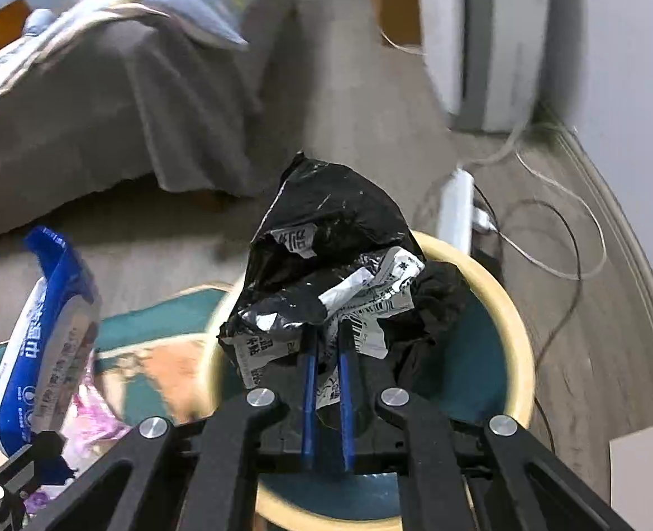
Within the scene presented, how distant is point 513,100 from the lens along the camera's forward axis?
0.680 meters

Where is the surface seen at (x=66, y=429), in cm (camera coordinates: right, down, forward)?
(-28.5, 18.5, 26.5)

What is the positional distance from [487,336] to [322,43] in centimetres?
145.4

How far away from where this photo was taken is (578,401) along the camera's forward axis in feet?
1.298

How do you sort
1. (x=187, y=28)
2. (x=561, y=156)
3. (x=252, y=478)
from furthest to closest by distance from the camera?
(x=561, y=156) > (x=187, y=28) > (x=252, y=478)

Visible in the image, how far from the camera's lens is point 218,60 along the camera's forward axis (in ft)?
1.908

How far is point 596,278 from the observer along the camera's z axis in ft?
1.639

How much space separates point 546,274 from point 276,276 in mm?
578

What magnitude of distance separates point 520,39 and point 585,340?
631 millimetres

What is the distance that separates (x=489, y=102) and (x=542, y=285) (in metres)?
0.467

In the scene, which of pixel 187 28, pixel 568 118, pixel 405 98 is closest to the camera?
pixel 187 28

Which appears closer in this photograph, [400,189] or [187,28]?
[187,28]

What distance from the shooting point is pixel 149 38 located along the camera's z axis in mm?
421

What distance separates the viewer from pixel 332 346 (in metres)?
0.120

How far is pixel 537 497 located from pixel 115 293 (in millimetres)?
797

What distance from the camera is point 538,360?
450 mm

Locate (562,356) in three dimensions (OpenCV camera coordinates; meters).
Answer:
(0.377, 0.151, 0.443)

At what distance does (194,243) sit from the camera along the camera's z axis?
702 millimetres

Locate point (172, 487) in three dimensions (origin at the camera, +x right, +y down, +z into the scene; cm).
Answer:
(-3.6, 5.3, 6.4)

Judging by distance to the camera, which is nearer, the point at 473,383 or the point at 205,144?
the point at 473,383

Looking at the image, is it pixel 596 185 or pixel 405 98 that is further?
pixel 405 98

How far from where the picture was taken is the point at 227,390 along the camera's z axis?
26.1 centimetres

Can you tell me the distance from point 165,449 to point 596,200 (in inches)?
31.40
